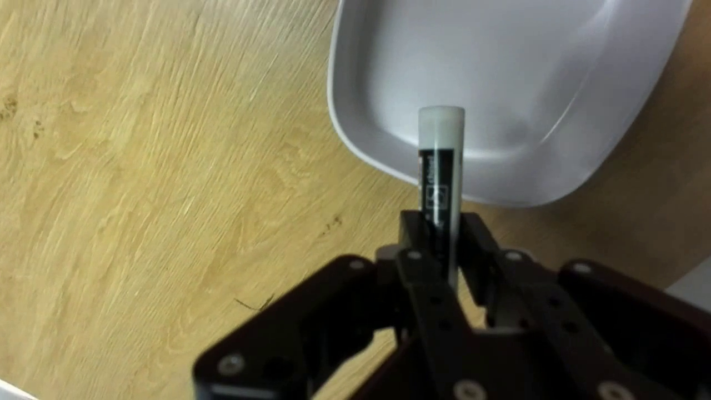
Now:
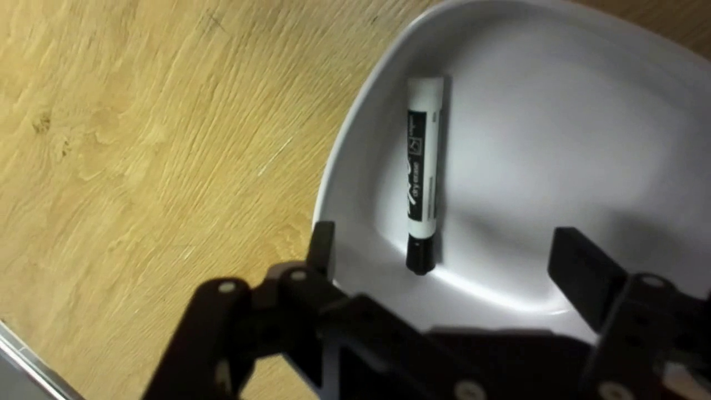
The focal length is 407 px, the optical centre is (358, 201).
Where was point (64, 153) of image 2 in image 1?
[36, 135]
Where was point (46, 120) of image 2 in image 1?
[12, 102]
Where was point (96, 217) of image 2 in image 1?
[80, 197]
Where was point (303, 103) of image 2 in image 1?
[283, 17]
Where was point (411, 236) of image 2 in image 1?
moved
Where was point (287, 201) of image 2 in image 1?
[281, 120]
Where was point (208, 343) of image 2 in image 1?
on the gripper
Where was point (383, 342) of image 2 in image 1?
on the gripper
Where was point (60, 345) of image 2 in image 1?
[49, 368]
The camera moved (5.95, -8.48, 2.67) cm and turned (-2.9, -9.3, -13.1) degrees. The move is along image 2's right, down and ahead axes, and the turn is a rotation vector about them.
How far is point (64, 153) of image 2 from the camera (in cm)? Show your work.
In image 1: (36, 135)
Lens distortion: small
With the camera's turn undone = (36, 135) rotated by (2.9, 9.3, 13.1) degrees = (151, 63)
Parallax in y = 63 - 153 = -90 px
Pixels from centre = 63 - 201 = -138 px
Depth = (focal length * move down - pixels from centre * move ahead) / parallax = (407 * (-8.48) - (-138) * 2.67) / (-90) = (-3451.36 - (-368.46)) / (-90) = -3082.9 / (-90) = 34.3 cm
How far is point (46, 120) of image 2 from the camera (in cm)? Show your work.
In image 1: (12, 102)
Lens distortion: small
With the camera's turn undone = (12, 102) rotated by (2.9, 9.3, 13.1) degrees = (137, 30)
Parallax in x = 137 - 46 = 91 px
Pixels from centre = 137 - 358 = -221 px
Depth = (focal length * move right - pixels from centre * move ahead) / parallax = (407 * 5.95 - (-221) * 2.67) / 91 = (2421.65 - (-590.07)) / 91 = 3011.72 / 91 = 33.1 cm
